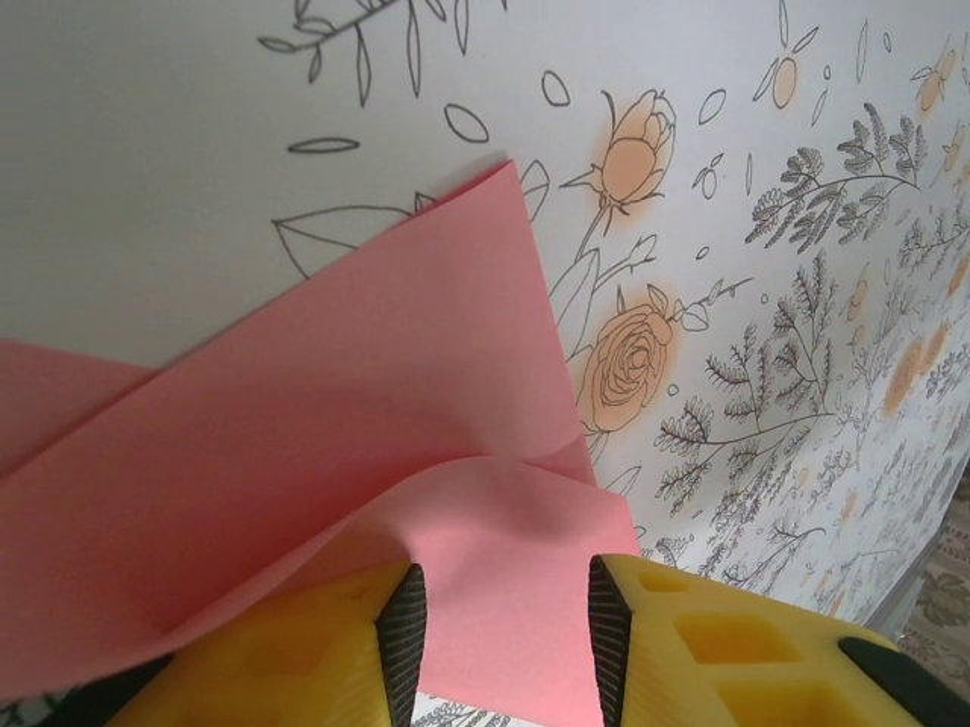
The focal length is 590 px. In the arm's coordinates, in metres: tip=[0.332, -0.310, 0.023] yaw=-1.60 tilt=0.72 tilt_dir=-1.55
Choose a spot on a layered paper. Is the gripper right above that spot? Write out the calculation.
Layered paper: at (379, 409)
Spot straight below the gripper: (483, 565)
Gap right in the image: about -0.014 m
Gap up in the image: about 0.034 m
Image right, in the arm's axes = (cos(yaw), sin(yaw)) = (cos(-1.60), sin(-1.60)) = (-0.029, -1.000)
Image up, in the arm's axes = (-sin(yaw), cos(yaw)) = (1.000, -0.029)
Move = gap right * image right + gap up * image up = -0.014 * (-0.029, -1.000) + 0.034 * (1.000, -0.029) = (0.034, 0.013) m
Goal = tip + move = (0.332, -0.310) + (0.034, 0.013) = (0.366, -0.297) m
Length of the move = sqrt(0.034^2 + 0.013^2) = 0.036 m
Lined up (within 0.02 m)? 0.036 >= 0.02, so no
